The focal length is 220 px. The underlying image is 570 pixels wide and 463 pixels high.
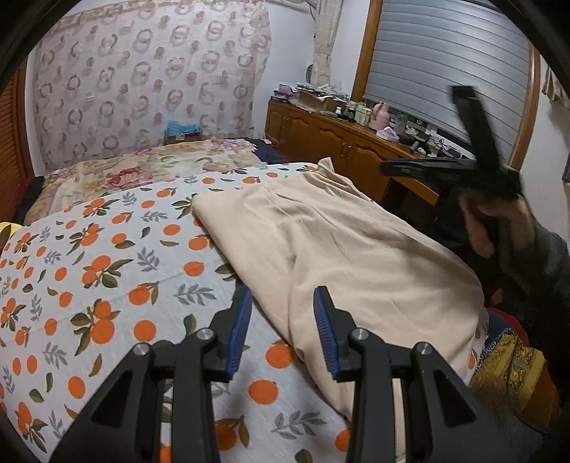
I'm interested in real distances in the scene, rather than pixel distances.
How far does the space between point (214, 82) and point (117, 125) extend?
961 mm

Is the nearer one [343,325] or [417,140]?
[343,325]

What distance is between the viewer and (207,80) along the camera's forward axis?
1529mm

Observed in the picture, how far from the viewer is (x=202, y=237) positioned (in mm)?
239

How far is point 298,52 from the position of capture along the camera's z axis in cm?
171.7

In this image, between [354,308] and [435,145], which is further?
[435,145]

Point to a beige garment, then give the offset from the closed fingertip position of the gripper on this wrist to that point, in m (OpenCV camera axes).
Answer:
(342, 249), offset (0.064, -0.021, 0.099)

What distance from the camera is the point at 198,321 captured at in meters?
0.163

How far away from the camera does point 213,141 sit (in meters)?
1.292

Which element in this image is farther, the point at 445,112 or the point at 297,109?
the point at 297,109

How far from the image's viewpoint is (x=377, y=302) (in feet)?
0.602

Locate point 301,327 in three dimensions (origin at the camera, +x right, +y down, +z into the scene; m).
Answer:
(0.015, 0.071, 0.161)

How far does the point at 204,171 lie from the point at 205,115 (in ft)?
3.831

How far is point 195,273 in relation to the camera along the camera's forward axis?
20.0cm

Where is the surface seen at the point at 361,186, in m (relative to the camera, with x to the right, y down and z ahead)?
(0.529, -0.342, 1.377)

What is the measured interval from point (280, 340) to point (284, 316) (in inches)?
0.86

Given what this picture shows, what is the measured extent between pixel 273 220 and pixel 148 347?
0.213 meters

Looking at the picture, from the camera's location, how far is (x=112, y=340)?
0.126 m
